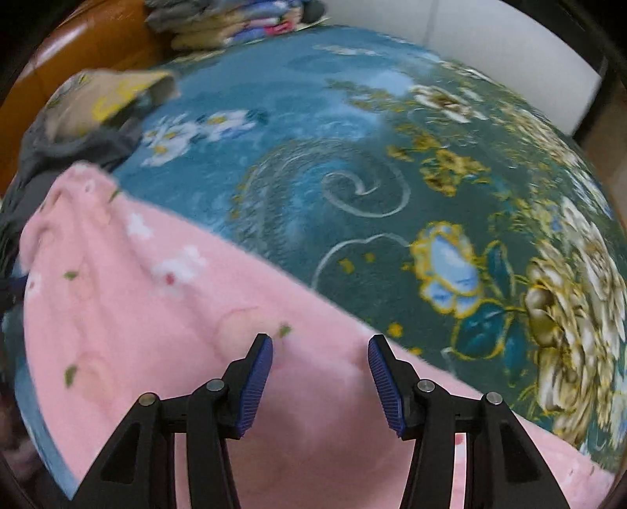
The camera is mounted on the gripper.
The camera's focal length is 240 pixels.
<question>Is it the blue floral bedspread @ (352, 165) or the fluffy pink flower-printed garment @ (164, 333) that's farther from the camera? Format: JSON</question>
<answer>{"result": "blue floral bedspread"}</answer>
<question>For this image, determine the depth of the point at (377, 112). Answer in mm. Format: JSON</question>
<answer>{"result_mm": 274}</answer>
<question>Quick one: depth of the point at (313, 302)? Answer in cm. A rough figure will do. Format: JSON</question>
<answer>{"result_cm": 14}</answer>
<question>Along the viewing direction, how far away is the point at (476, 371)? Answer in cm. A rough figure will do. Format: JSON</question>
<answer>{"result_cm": 14}</answer>
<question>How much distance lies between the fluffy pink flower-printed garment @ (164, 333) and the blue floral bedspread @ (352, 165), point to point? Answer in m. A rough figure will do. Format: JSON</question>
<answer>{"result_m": 0.22}</answer>
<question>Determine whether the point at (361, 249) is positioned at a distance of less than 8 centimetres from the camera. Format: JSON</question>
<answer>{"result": false}</answer>
